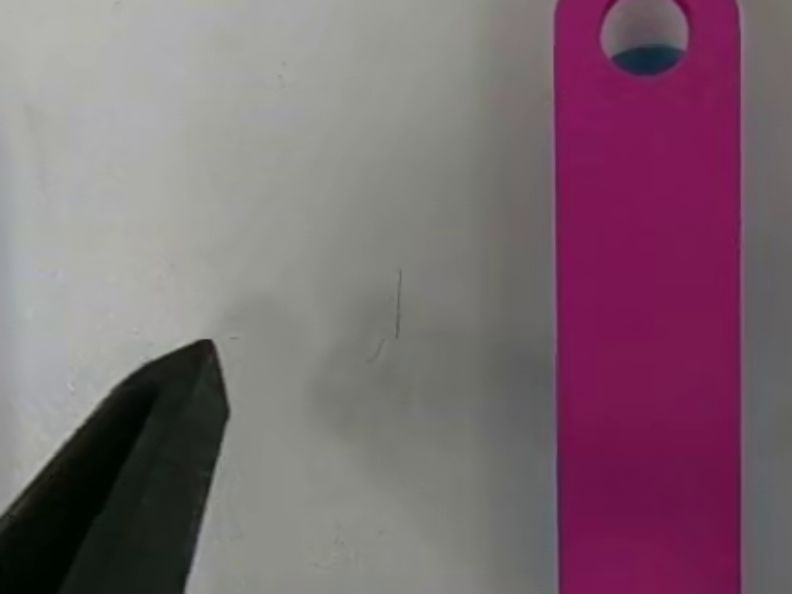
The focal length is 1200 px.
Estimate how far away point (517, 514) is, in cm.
13.9
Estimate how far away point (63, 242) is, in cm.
13.8
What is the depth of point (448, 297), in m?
0.138
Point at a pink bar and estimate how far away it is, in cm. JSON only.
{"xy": [649, 484], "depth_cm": 12.3}
